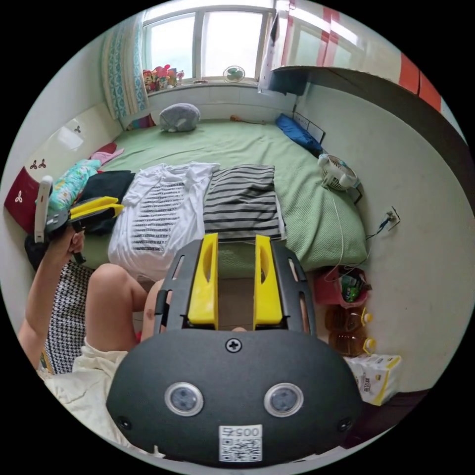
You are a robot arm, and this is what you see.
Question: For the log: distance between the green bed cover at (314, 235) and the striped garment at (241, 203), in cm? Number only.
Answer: 34.7

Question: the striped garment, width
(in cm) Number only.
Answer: 31.2

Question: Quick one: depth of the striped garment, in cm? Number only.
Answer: 53.7

